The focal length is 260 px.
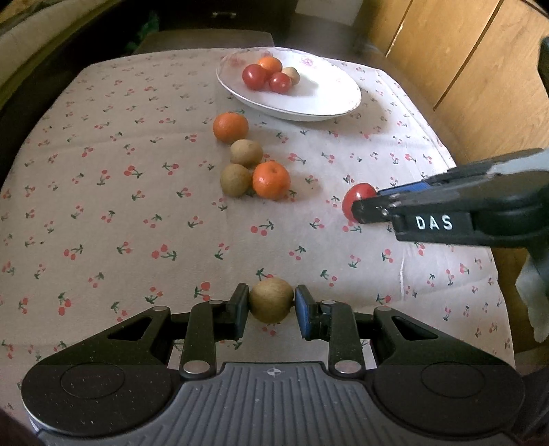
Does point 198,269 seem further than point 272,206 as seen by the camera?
No

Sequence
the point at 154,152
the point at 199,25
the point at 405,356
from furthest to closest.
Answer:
the point at 199,25 > the point at 154,152 > the point at 405,356

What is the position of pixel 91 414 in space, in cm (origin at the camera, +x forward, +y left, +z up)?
(3.5, 4.0, -4.0)

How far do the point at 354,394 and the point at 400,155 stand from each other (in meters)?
0.316

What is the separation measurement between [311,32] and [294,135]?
132.0cm

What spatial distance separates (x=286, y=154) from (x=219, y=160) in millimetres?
68

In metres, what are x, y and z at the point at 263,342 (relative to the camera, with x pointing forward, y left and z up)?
(0.167, 0.007, -0.077)

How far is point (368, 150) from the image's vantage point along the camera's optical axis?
0.932ft

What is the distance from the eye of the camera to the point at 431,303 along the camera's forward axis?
0.668ft

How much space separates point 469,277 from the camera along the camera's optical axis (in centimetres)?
22.5

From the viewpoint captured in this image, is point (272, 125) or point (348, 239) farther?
point (272, 125)

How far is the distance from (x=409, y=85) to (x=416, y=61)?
116mm

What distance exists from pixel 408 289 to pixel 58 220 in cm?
32.4

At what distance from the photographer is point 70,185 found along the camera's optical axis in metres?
0.188

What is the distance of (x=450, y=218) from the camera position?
0.087m

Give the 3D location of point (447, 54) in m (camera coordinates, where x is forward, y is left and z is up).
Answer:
(0.583, -0.615, 0.631)

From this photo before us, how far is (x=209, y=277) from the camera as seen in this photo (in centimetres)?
18.3

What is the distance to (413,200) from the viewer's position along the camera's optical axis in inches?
4.32

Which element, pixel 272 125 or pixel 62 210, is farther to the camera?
pixel 272 125

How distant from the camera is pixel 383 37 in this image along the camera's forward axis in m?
0.886

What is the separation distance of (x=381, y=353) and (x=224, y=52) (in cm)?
45.0

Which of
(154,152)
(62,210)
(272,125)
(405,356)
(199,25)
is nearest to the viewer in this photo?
(405,356)

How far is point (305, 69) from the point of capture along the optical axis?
332mm
